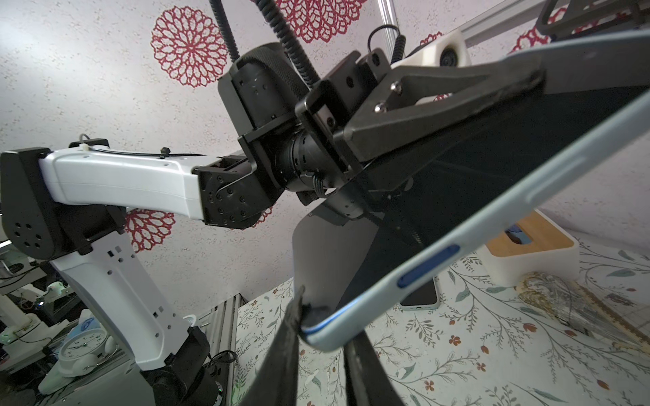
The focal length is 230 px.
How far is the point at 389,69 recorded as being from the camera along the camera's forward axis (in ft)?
0.493

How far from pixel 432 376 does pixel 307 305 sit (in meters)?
0.362

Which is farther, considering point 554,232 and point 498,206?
point 554,232

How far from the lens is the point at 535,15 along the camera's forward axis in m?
0.402

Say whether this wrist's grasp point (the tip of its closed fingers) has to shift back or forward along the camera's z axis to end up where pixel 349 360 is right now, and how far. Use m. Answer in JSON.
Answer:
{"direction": "back", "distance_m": 0.019}

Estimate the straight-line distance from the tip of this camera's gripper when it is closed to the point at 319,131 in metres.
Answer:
0.101

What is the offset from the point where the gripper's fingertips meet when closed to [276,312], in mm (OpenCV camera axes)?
(-119, 221, 486)

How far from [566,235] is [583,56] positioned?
1.456 ft

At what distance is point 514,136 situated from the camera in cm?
8.0

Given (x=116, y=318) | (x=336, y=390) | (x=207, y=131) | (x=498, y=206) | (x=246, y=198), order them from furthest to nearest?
(x=207, y=131), (x=336, y=390), (x=116, y=318), (x=246, y=198), (x=498, y=206)

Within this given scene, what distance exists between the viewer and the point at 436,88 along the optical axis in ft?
0.419

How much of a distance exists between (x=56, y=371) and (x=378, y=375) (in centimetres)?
106.7

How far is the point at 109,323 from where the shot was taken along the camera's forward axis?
1.044 feet

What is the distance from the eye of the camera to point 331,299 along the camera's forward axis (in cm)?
7.8

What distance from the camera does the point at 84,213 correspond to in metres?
0.274

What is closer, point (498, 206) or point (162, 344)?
point (498, 206)

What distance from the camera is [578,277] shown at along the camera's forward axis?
37.1 centimetres

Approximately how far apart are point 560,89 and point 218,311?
80.9 cm

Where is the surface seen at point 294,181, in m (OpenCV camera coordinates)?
(-0.026, -0.015, 0.209)

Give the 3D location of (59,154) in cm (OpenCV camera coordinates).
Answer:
(-27.8, -4.3, 23.9)

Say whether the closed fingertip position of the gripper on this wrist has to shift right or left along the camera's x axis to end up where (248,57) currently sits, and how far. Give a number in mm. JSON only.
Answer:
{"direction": "left", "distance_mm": 60}

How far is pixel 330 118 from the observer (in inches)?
5.51

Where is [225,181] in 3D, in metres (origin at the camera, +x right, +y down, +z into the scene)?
(-0.091, -0.015, 0.213)

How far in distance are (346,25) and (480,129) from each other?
0.728m

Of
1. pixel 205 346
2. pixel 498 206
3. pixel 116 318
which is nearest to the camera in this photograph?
pixel 498 206

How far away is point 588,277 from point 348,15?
77.5 centimetres
